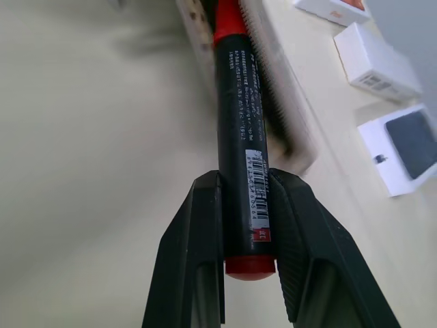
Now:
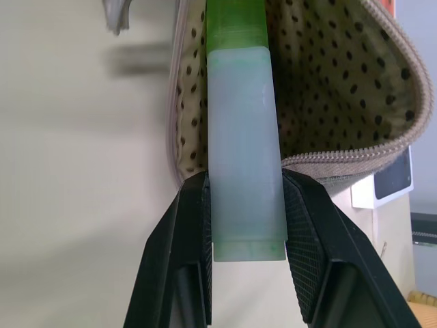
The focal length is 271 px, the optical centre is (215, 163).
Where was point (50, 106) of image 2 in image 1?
[27, 189]
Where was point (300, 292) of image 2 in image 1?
on the gripper
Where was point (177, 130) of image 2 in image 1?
moved
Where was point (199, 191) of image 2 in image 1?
on the gripper
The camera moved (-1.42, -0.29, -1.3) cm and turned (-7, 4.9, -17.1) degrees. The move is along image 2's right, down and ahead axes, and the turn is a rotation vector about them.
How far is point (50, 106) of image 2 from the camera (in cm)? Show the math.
Match in image 1: (27, 189)
Lens distortion: small
Corrected for the turn = (27, 189) rotated by (7, -4.9, 17.1) degrees = (-5, 93)
Shift in x = -5 − 50 = -55 px
Pixels from centre = -5 − 215 = -220 px
Depth = (focal length × move right − pixels from centre × move ahead) / shift = (271 × (-1.42) − (-220) × (-1.3)) / (-55) = (-384.82 − 286) / (-55) = -670.82 / (-55) = 12.2 cm
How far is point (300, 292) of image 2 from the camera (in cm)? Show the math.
Match in image 1: it moves with the camera, so can't triangulate
Depth by eye ≈ 7.5 cm
